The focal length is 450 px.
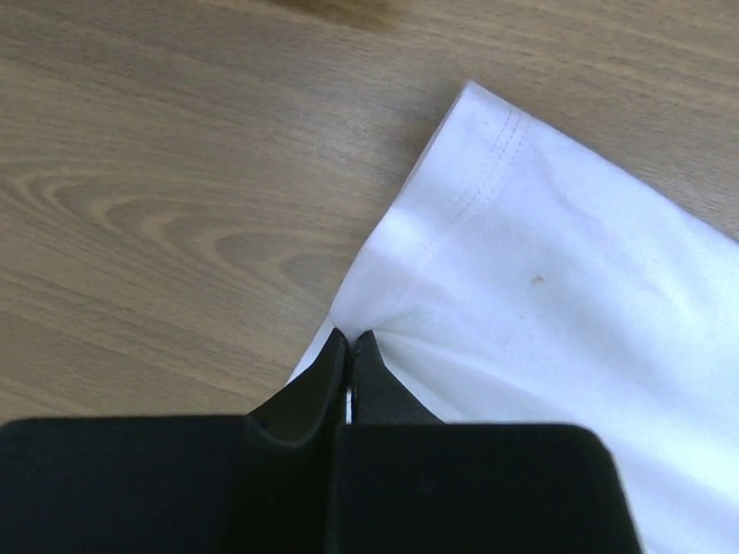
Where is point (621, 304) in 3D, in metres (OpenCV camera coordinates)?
(0.082, 0.007, 0.147)

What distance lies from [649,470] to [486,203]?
4.54 inches

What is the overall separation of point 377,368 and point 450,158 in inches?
2.88

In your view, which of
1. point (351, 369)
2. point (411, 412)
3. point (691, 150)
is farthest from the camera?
point (691, 150)

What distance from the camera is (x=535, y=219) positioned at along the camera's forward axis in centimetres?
14.3

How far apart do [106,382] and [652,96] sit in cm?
22.9

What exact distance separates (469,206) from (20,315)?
18.9cm

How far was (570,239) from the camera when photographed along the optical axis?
143 millimetres

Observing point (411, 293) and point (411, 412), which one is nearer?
point (411, 412)

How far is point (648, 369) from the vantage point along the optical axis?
0.15 m

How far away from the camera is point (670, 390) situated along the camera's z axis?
15.3cm

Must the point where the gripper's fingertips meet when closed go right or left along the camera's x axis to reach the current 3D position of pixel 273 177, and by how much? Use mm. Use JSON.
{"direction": "left", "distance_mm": 29}

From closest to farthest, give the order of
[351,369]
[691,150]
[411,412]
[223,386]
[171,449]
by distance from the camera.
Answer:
[171,449] < [411,412] < [351,369] < [691,150] < [223,386]

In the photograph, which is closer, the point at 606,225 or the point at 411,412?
the point at 411,412

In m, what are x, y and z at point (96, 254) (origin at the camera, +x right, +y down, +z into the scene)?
(-0.109, -0.011, 0.176)

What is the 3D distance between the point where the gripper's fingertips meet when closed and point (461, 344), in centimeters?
3.8

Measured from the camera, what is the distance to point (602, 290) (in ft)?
0.48

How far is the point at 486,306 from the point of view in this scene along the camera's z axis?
153 millimetres

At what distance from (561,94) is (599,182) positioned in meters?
0.03

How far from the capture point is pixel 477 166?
142 mm

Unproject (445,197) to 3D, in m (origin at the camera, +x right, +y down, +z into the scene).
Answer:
(0.023, -0.027, 0.146)

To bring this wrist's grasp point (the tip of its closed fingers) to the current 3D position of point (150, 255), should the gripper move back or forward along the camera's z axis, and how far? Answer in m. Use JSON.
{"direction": "forward", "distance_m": 0.024}

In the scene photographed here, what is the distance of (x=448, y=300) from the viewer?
6.05 inches

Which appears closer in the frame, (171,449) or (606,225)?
(171,449)

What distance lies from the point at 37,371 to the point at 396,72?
0.634ft

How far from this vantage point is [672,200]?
14.2cm

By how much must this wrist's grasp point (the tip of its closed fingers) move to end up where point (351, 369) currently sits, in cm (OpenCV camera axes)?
(0.1, 0.3, -3.7)
